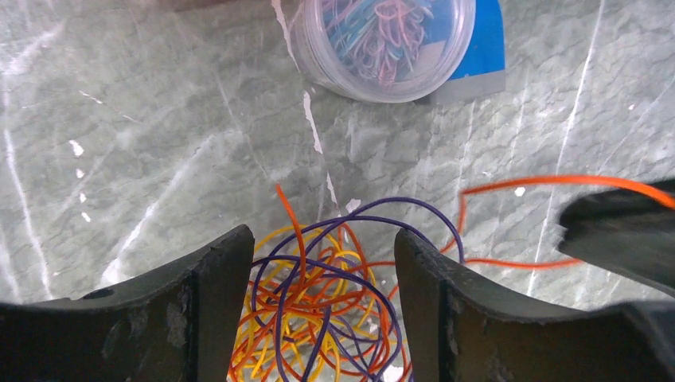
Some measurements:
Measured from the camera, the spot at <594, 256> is 0.089 meters away.
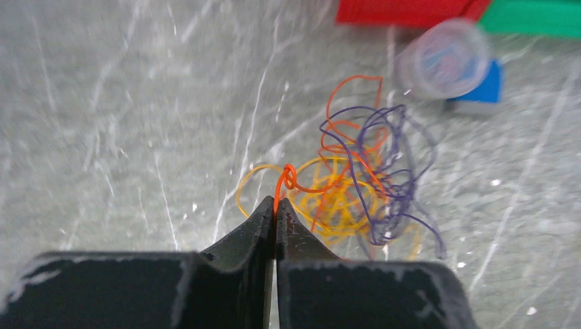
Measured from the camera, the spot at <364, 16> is 0.242 meters away.
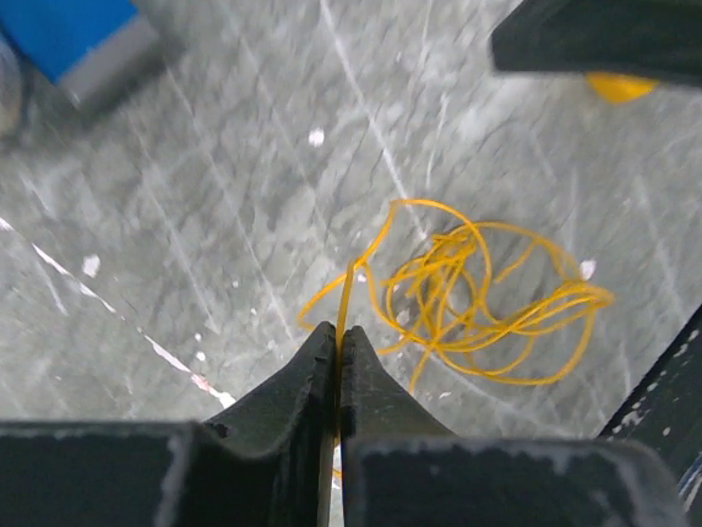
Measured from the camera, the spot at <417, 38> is 0.251 meters away.
